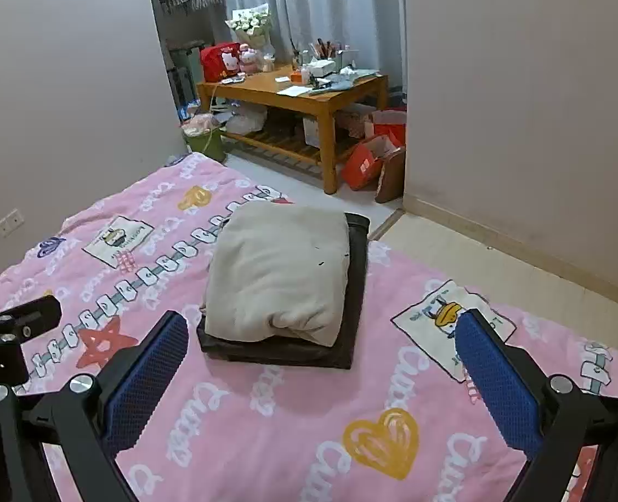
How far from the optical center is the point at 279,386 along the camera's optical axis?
51.8 cm

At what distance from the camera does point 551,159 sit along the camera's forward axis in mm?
871

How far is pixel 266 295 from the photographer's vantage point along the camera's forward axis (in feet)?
1.702

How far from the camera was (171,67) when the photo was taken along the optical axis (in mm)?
2212

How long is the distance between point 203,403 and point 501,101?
115.1 centimetres

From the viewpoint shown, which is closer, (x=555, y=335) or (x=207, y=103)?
(x=555, y=335)

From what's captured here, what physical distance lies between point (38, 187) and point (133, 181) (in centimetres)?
62.3

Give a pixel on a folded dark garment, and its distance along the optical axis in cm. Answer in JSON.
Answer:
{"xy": [353, 322], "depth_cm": 56.2}

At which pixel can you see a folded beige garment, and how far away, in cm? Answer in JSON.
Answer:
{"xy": [282, 273], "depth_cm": 54.8}

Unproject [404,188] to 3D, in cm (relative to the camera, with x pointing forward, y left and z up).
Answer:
(140.1, -41.5, 26.5)

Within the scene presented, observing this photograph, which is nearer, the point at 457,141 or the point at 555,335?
the point at 555,335

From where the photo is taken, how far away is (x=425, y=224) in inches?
54.63

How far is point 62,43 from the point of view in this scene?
3.652 ft

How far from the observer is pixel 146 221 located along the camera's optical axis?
89.3 centimetres

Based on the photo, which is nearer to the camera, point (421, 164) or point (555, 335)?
point (555, 335)

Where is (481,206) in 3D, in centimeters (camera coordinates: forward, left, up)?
(118.4, -67.2, 16.1)

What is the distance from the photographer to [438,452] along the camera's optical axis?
0.404m

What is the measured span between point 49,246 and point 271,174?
123.2 centimetres

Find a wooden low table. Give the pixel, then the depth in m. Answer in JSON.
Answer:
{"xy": [289, 103], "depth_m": 1.466}

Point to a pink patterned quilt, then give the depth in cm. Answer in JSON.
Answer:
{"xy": [260, 432], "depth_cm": 46.9}

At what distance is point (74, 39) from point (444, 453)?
6.853 feet
